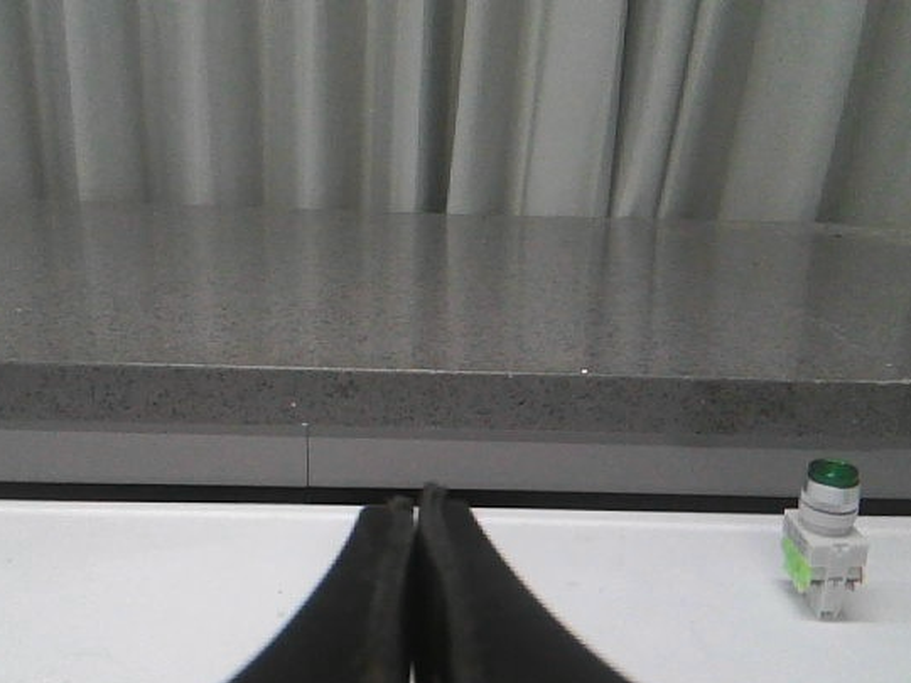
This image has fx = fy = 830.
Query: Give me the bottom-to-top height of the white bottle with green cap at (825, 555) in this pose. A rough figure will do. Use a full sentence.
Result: In this pose, the height of the white bottle with green cap at (825, 555) is 0.08 m.
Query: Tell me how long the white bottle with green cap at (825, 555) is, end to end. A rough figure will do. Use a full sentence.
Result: The longest measurement of the white bottle with green cap at (825, 555) is around 0.08 m.
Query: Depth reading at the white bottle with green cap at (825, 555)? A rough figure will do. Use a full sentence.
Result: The camera sees the white bottle with green cap at (825, 555) at a depth of 0.43 m.
